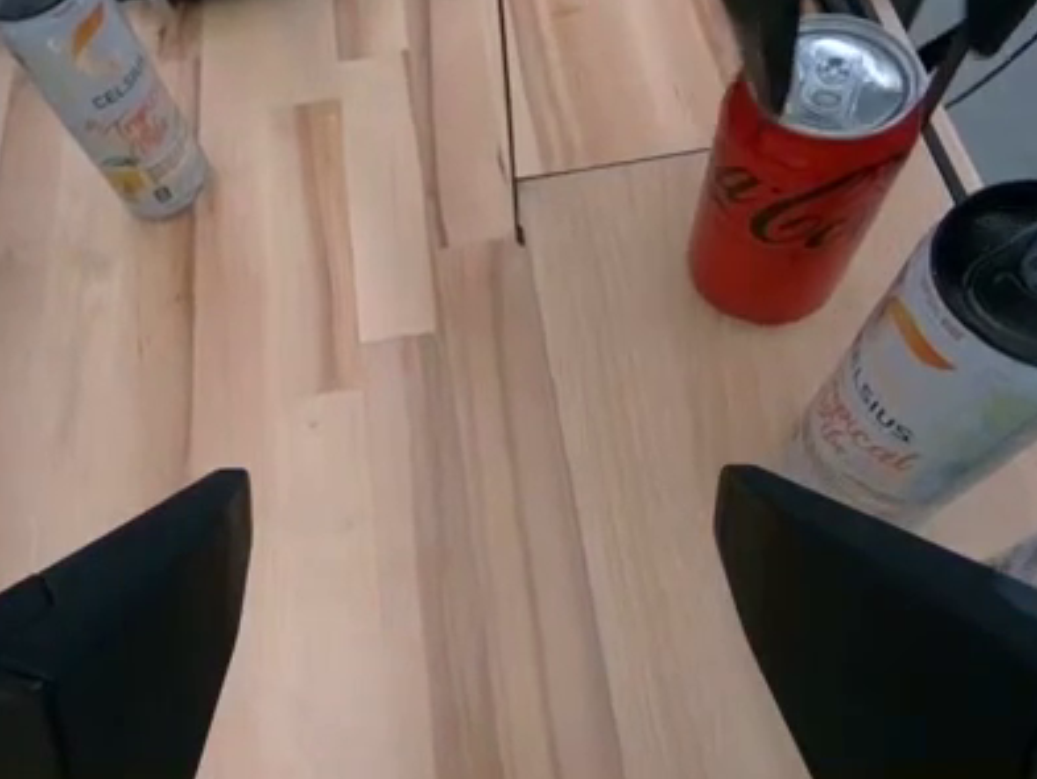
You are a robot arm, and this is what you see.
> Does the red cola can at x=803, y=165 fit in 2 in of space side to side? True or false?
false
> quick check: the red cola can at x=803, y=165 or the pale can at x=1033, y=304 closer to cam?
That would be the pale can.
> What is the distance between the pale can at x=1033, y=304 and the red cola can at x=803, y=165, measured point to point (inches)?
approx 3.7 in
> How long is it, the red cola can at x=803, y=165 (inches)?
About 4.8 in, I think.
